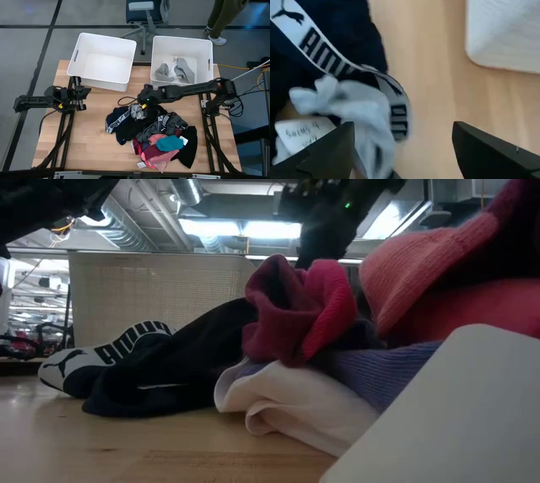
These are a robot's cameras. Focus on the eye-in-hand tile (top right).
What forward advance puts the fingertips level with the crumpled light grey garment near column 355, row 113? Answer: 4.8cm.
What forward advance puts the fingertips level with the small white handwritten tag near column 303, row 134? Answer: 5.4cm.
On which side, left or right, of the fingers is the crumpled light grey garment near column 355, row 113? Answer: Left.
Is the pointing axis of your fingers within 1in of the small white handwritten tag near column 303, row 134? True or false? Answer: False.
